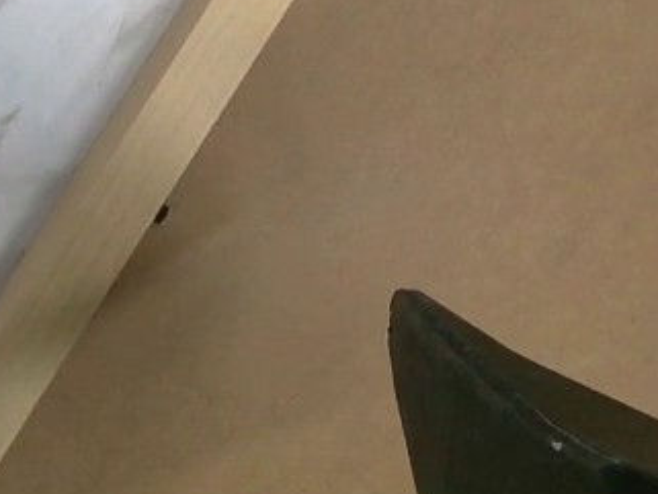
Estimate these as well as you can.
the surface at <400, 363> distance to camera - 14.7 centimeters
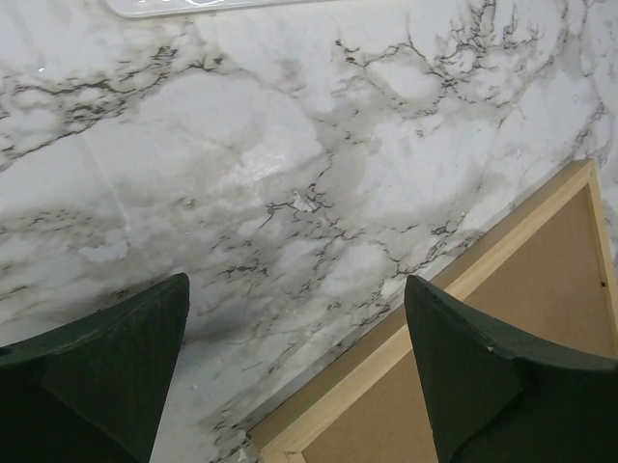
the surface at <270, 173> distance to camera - 17.4 centimeters
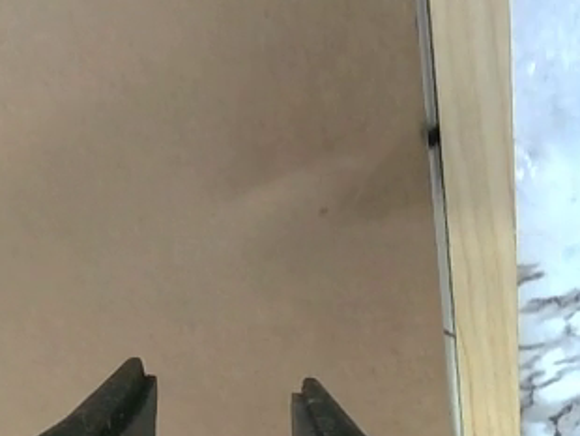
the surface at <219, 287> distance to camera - 20.7 centimeters
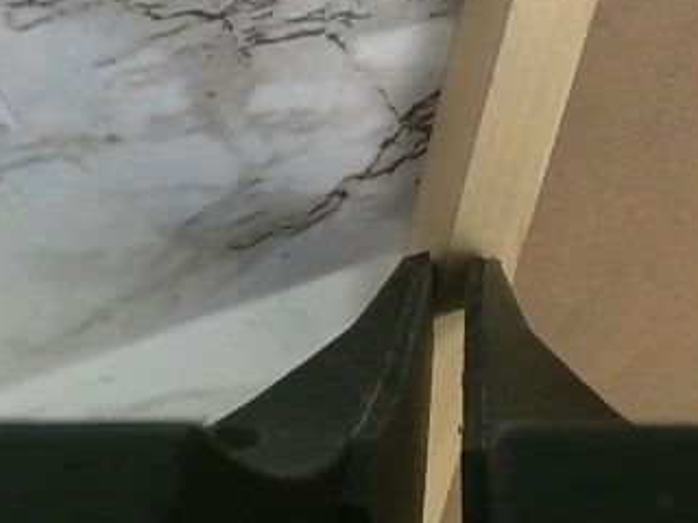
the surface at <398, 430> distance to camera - 9.3 centimeters
